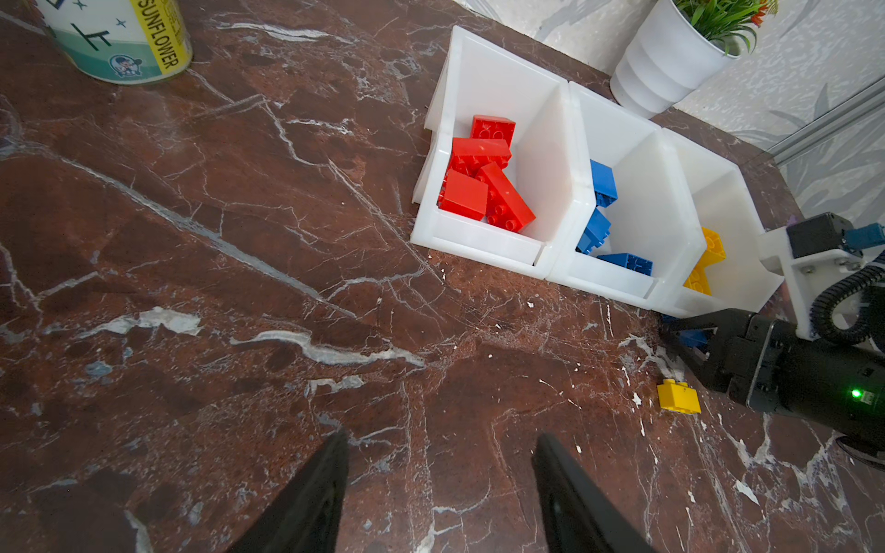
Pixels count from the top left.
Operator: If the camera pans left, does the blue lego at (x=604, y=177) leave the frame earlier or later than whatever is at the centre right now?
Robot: earlier
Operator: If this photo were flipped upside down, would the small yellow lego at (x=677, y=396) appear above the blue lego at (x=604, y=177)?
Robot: yes
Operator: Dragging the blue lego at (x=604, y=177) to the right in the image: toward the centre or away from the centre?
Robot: away from the centre
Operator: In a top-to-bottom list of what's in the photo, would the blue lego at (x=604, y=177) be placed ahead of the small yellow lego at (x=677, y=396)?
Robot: yes
